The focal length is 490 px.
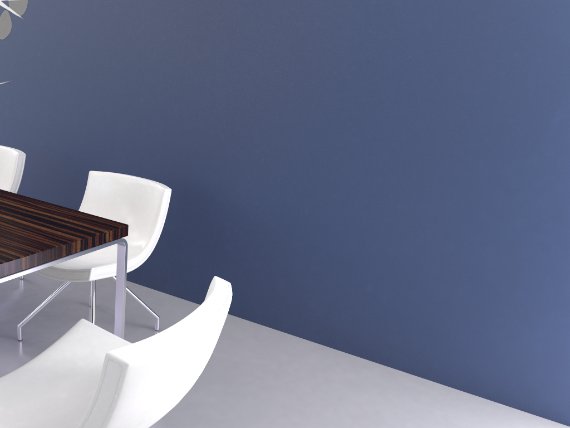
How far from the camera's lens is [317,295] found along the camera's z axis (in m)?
2.71

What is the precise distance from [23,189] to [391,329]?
2.70 meters

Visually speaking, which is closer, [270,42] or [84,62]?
[270,42]

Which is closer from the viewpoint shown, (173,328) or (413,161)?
(173,328)

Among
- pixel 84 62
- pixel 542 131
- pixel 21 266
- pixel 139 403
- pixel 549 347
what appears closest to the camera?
pixel 139 403

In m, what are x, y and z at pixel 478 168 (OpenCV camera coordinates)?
(0.89, -0.21, 2.26)

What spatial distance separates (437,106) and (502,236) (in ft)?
2.19

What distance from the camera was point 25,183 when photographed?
3.47 meters

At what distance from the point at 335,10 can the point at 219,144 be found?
3.09 feet

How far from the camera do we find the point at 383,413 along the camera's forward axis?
7.33 feet

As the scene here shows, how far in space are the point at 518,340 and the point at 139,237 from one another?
1909mm

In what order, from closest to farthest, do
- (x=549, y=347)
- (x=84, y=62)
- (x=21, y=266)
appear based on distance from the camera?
(x=21, y=266) → (x=549, y=347) → (x=84, y=62)

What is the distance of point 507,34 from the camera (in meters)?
2.11

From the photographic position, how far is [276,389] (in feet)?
7.58

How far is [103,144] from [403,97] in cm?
189

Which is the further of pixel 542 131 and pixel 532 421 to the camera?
pixel 532 421

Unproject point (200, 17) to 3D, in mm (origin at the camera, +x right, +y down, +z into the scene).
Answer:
(-461, -1067, 2683)

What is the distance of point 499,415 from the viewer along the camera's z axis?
2325 millimetres

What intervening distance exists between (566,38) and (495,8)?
31 centimetres

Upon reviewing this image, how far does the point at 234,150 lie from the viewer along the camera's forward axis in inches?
108

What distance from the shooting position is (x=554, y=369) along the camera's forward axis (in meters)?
2.29

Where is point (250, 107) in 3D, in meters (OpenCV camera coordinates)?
(-0.19, -0.57, 2.66)

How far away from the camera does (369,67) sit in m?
2.37
